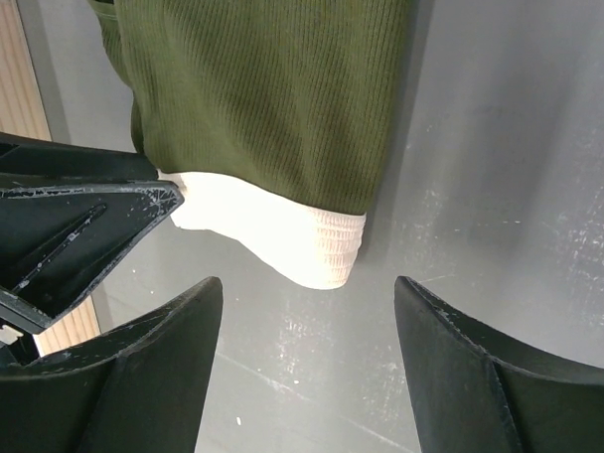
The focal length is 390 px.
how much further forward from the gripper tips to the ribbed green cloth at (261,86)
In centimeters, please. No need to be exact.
Approximately 7 centimeters
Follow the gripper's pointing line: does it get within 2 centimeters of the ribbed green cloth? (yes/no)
No
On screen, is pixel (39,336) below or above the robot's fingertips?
Below
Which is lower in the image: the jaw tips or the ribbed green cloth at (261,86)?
The jaw tips
